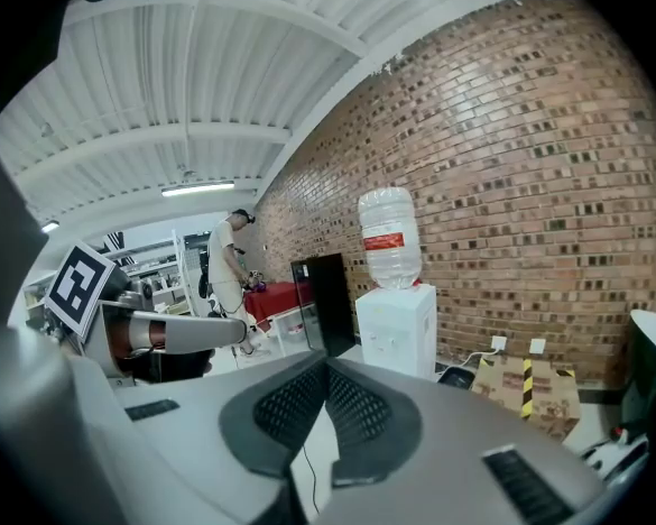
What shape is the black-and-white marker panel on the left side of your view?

Square

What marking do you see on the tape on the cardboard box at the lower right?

The tape has black and yellow stripes.

Estimate the distance from the camera to the spot at column 358, row 334.

5.4 feet.

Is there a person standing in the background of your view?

Yes, a person is standing in the background near a red-covered table.

